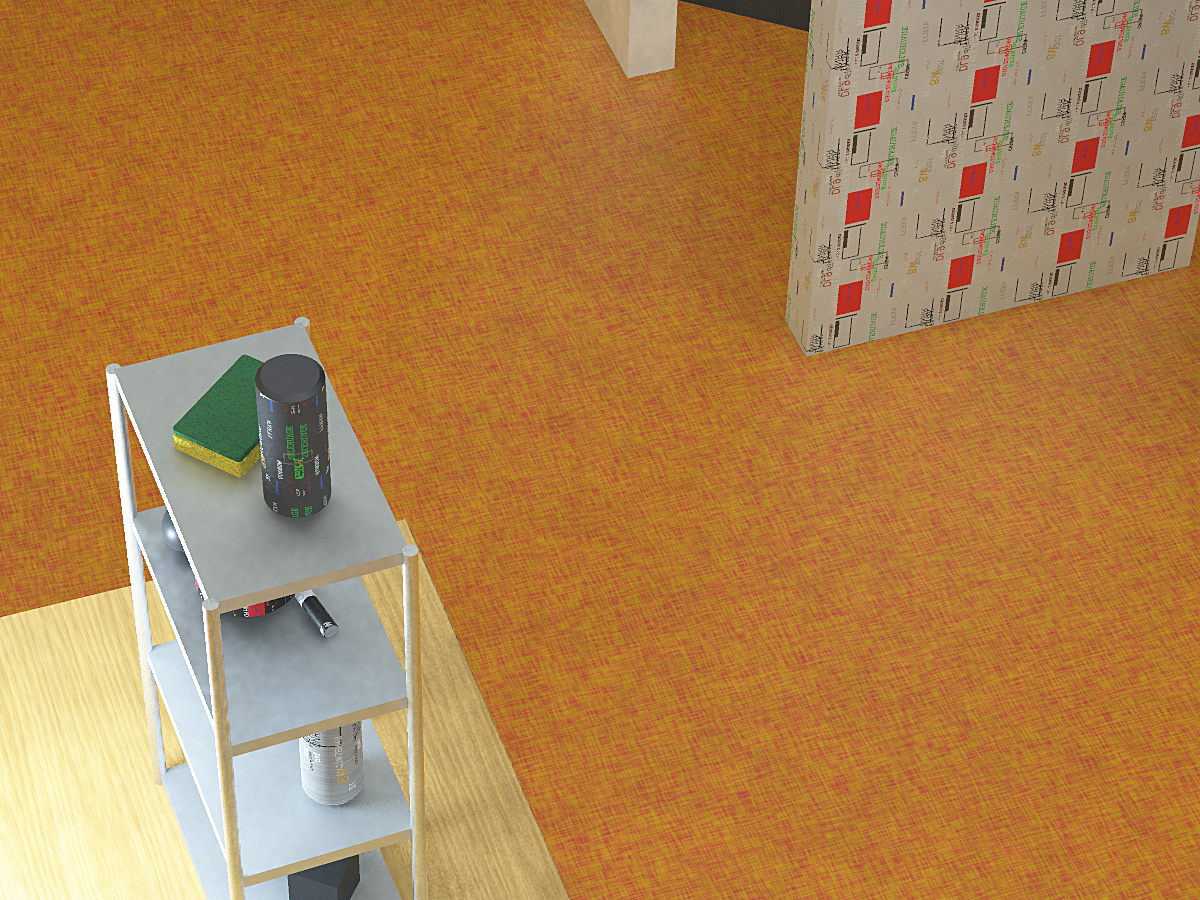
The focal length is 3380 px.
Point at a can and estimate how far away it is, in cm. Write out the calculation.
Pixel: (293, 435)
Edge pixels: (259, 437), (327, 434)
Apparent size = √((327 − 259)² + (437 − 434)²) = 68 px
Actual size ≈ 5.2 cm
Depth = focal length × actual size ÷ apparent size = 3380 × 5.2 ÷ 68 = 258.5 cm
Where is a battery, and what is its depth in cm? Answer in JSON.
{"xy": [317, 613], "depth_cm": 277.5}
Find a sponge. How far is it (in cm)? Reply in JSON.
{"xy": [224, 421], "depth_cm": 267.1}
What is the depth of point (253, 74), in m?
4.786
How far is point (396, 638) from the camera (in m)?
3.250
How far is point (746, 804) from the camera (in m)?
3.884
